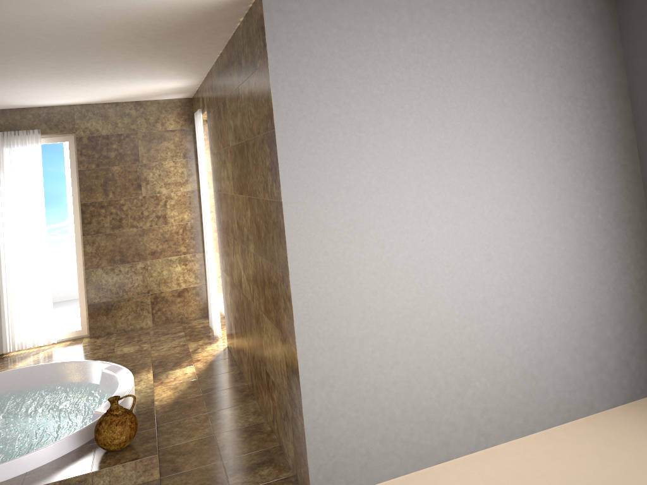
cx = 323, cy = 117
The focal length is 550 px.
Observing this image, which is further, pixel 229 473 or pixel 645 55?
pixel 645 55

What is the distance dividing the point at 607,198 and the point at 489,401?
1391 millimetres

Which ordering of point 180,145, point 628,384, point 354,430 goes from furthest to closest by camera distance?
point 180,145, point 628,384, point 354,430

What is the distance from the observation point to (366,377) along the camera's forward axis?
2730 mm

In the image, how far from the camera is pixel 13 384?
4.30 metres

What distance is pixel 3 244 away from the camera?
5.58 meters

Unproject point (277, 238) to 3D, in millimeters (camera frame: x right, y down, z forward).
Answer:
(-238, 631, 2837)

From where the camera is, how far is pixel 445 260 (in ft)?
9.64

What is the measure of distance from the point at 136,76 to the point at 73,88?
2.27ft

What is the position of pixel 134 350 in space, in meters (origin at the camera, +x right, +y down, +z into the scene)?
(-1.80, 2.23, 5.22)

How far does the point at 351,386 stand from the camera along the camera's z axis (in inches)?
106

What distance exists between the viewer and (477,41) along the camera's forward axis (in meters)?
3.16

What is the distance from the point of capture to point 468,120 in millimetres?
3082

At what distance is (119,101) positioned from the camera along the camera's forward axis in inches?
239

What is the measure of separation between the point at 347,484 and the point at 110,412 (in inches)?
54.4

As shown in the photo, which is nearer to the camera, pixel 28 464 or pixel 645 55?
pixel 28 464

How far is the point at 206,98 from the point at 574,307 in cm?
349

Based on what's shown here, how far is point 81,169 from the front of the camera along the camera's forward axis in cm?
591

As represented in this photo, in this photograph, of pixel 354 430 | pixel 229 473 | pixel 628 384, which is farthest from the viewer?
pixel 628 384

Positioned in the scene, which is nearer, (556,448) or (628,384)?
(556,448)

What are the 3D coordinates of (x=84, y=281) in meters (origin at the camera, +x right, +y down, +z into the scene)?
(-2.59, 1.78, 5.92)

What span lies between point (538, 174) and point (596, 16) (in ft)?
3.68

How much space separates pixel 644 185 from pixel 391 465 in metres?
2.24
